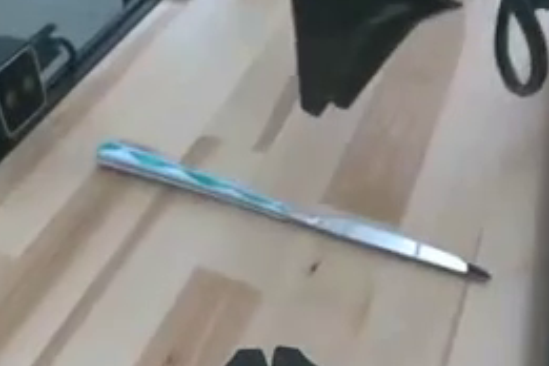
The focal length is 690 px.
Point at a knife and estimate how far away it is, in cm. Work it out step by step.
Position in the image: (120, 156)
Endpoints: (100, 149), (472, 263)
Span in pixels = sqrt((472 - 100)**2 + (263 - 149)**2) = 389 px
Actual span ~ 21.9 cm
Depth = focal length * actual span / span in pixels = 690 * 21.9 / 389 = 38.8 cm
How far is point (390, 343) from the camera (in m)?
0.329
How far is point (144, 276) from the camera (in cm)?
35.5
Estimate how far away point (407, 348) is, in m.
0.328
